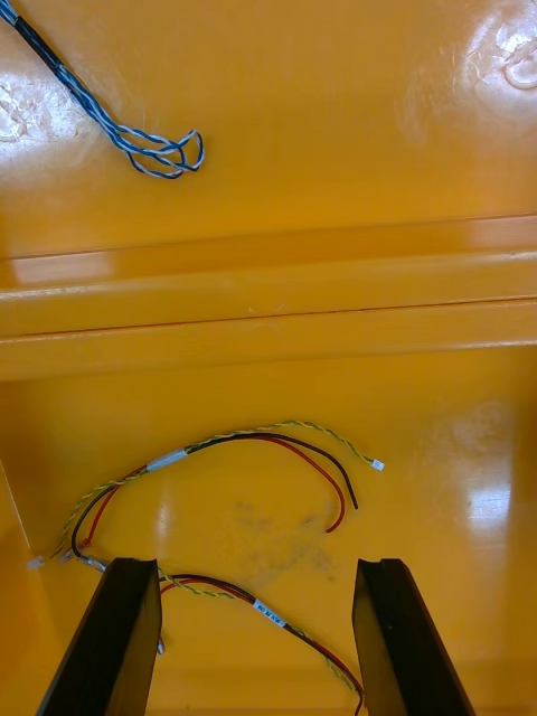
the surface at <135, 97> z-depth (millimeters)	172
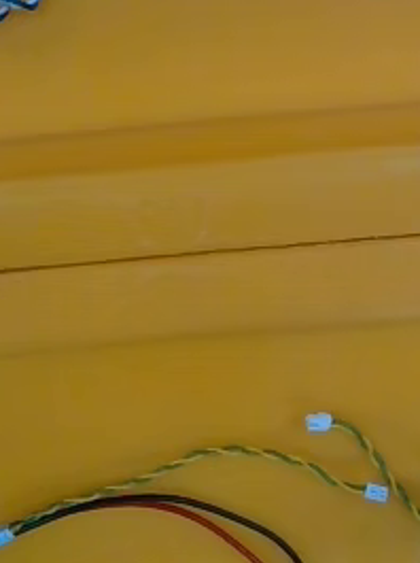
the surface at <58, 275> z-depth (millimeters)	144
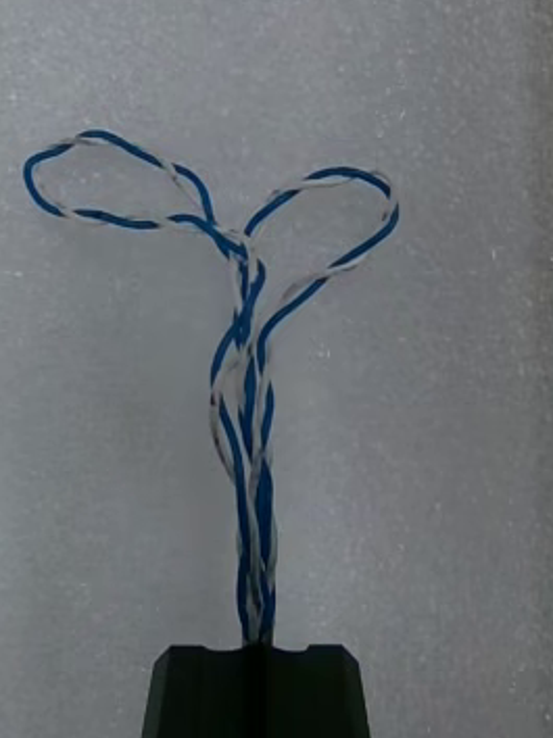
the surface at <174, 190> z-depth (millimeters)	117
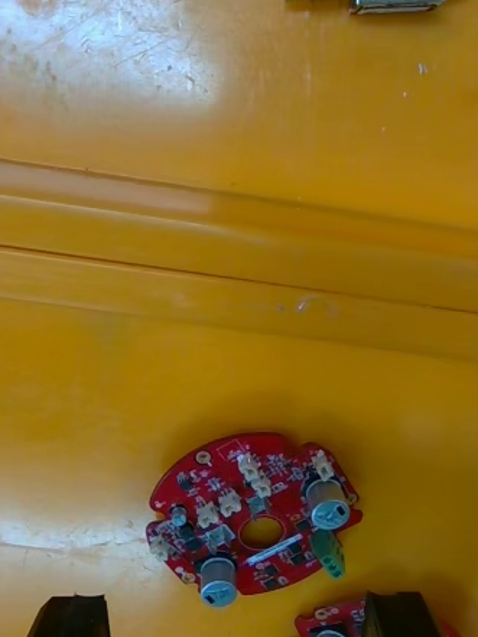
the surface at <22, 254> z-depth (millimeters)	162
